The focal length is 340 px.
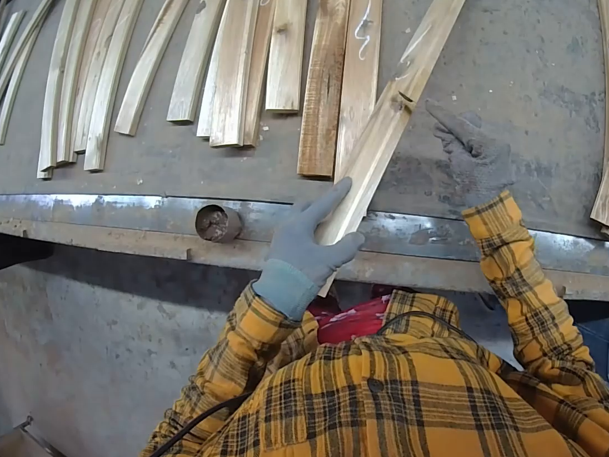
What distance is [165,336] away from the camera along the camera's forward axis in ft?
4.908

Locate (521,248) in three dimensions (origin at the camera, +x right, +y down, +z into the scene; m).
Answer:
(0.230, 0.018, 0.311)

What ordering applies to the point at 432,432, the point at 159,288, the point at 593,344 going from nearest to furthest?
the point at 432,432 < the point at 593,344 < the point at 159,288

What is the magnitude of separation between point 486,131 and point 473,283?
239 millimetres

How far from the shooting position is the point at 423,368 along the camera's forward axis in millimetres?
214

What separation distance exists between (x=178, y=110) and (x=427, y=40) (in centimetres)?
40.2

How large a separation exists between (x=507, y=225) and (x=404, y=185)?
0.181 metres

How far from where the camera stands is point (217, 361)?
0.320m

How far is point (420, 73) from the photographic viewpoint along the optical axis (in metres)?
0.367

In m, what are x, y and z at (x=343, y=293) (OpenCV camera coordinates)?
(0.150, 0.250, 1.297)

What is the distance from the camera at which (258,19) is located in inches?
19.33

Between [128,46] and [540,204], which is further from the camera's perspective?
[128,46]

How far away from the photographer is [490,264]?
0.349 meters

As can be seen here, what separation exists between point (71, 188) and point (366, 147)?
24.97 inches

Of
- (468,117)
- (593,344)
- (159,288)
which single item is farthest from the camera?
(159,288)

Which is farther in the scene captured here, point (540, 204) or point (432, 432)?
point (540, 204)

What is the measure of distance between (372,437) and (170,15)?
731mm

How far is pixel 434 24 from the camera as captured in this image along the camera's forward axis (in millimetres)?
384

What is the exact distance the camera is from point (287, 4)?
47.1 centimetres

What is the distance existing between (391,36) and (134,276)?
1.539 m

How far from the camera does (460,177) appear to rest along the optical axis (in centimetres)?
33.4

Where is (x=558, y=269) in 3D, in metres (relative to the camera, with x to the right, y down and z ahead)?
(0.387, 0.058, 0.415)
